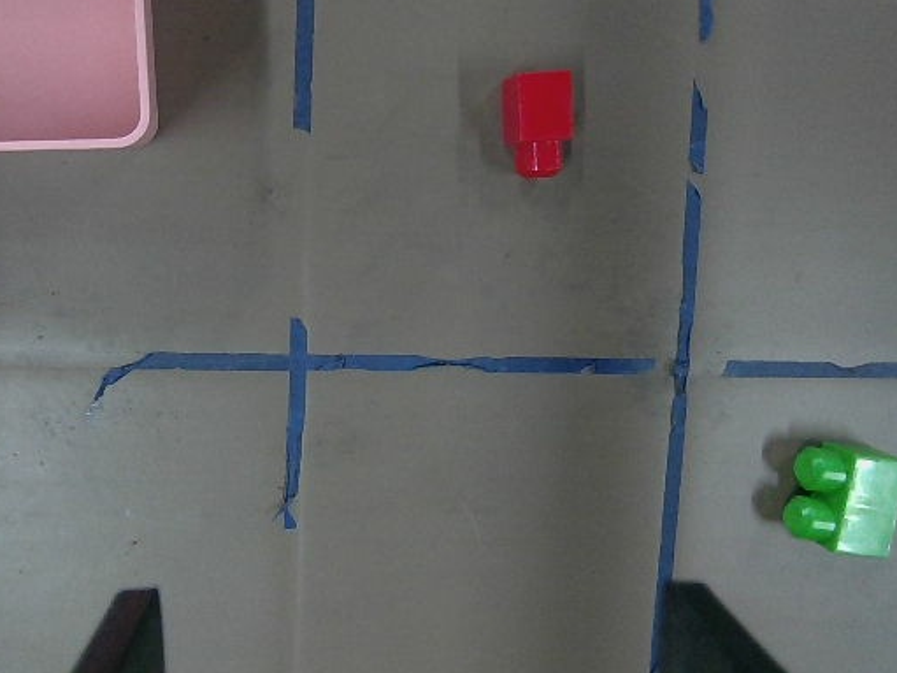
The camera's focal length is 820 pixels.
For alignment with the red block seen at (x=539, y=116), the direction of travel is right.
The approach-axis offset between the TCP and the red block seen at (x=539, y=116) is 0.304 meters.
